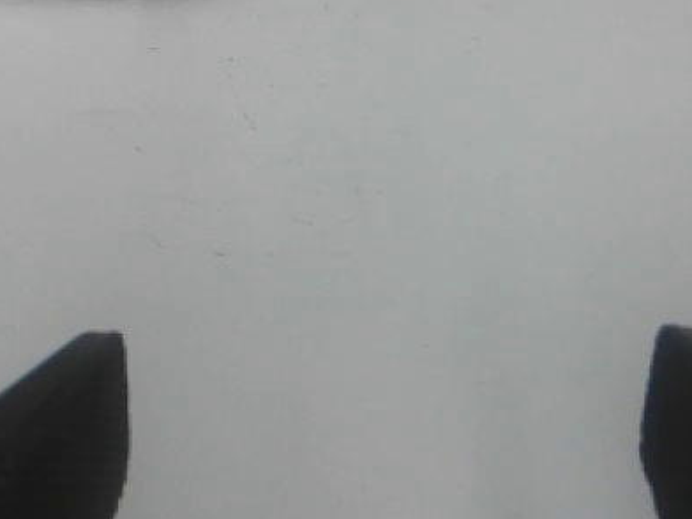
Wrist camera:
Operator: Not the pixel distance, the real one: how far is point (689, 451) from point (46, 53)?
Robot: Around 0.471 m.
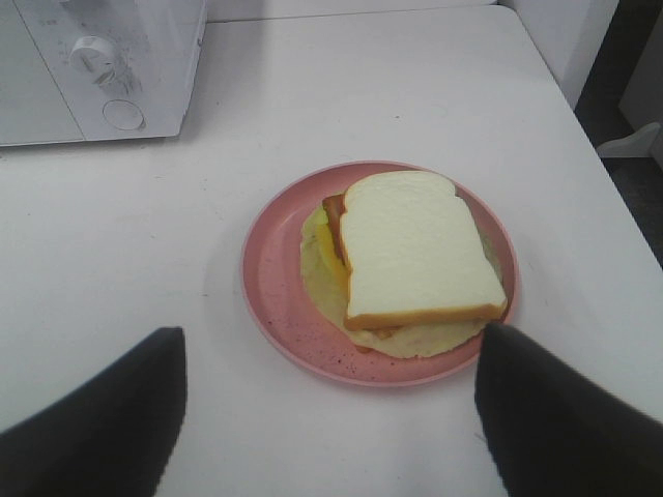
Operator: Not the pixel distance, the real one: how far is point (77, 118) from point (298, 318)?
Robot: Around 0.294 m.
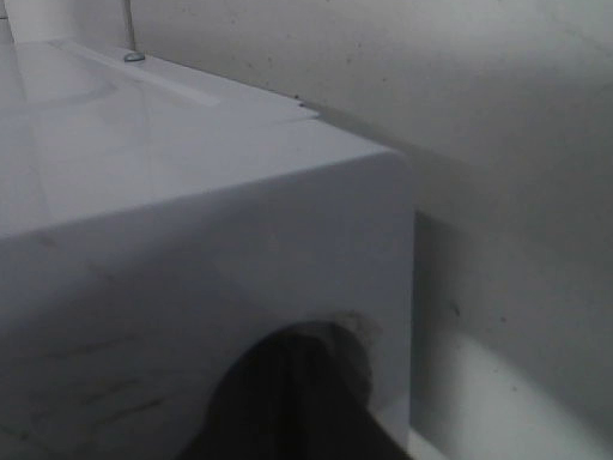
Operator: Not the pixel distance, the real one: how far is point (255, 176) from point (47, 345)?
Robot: Around 0.040 m.
